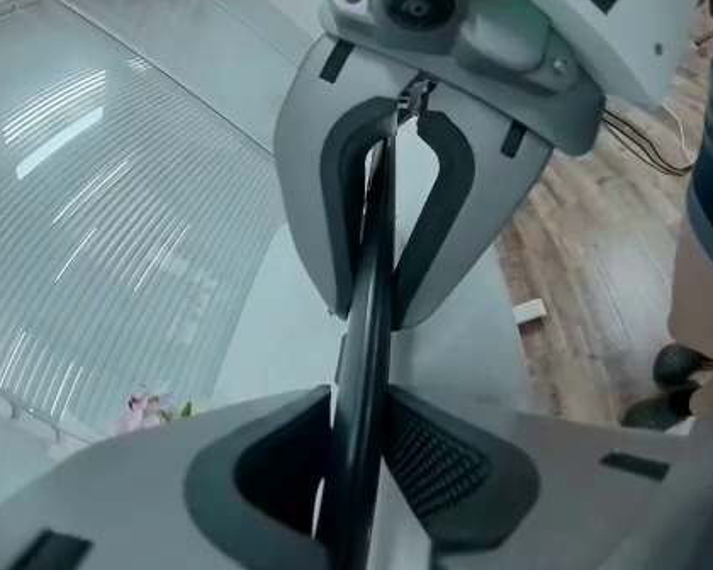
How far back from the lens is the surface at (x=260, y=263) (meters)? 0.723 meters.
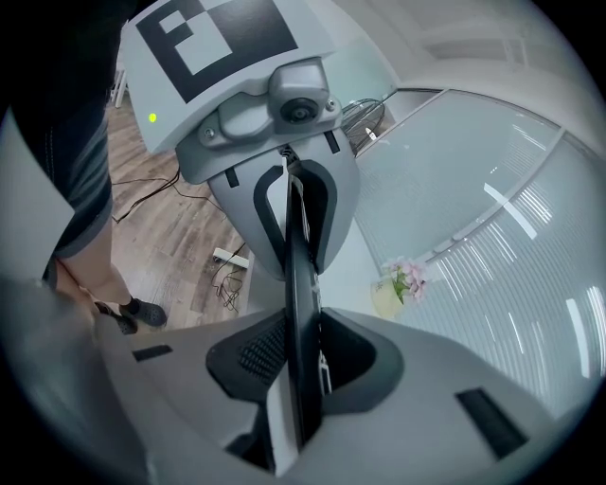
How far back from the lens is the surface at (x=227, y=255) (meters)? 0.871 meters.
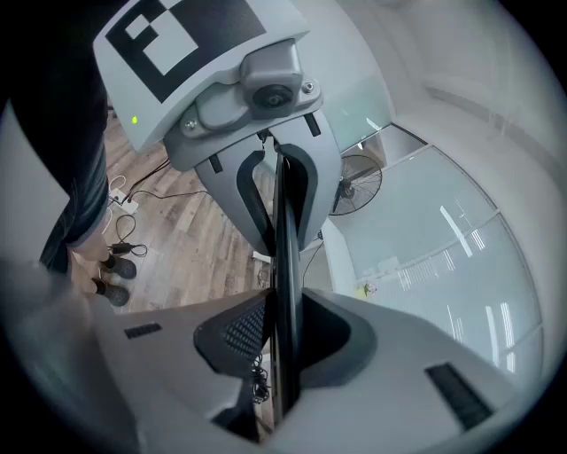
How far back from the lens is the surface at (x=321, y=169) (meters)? 0.102 meters.
